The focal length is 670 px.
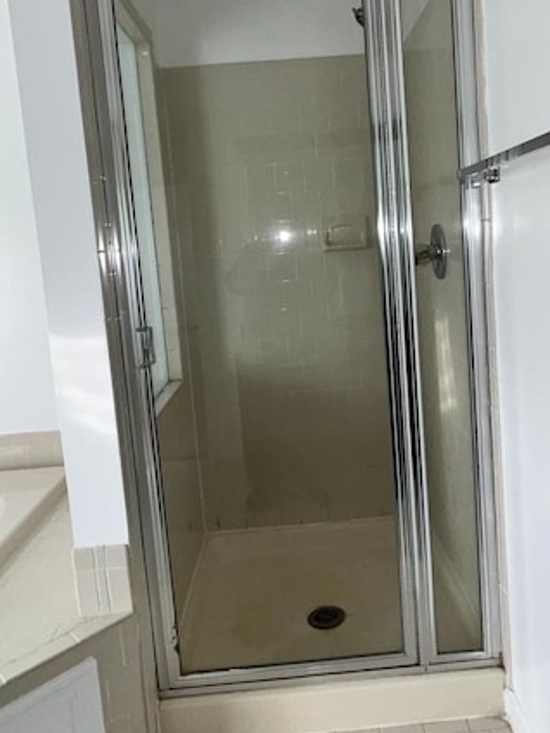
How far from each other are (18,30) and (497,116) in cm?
101

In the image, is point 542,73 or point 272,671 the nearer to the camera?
point 542,73

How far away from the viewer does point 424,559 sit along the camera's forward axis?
5.84 feet

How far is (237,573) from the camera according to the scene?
2.23 m

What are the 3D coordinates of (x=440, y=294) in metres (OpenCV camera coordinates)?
(0.42, -0.19, 1.67)

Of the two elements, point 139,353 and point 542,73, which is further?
point 139,353

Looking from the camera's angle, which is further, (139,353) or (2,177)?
(2,177)

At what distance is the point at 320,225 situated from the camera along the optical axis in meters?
2.06

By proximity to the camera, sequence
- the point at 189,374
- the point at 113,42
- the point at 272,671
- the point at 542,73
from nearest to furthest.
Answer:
the point at 542,73
the point at 113,42
the point at 272,671
the point at 189,374

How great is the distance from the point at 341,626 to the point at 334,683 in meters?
0.20

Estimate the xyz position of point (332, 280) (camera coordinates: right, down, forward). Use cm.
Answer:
(19, -28, 210)

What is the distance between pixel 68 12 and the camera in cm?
132

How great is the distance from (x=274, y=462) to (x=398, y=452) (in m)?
0.78

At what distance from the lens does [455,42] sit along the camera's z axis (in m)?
1.48

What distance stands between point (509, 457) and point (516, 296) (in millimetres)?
400

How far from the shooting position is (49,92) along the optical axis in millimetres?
1348

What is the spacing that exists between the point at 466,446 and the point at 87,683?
3.35ft

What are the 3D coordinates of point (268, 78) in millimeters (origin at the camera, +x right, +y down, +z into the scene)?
(-19, -968, 2151)

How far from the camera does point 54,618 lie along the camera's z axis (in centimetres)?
158

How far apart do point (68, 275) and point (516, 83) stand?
3.26 feet

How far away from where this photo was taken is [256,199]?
2158 mm

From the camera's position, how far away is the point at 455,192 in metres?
1.58

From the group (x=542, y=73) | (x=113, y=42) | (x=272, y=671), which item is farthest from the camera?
(x=272, y=671)
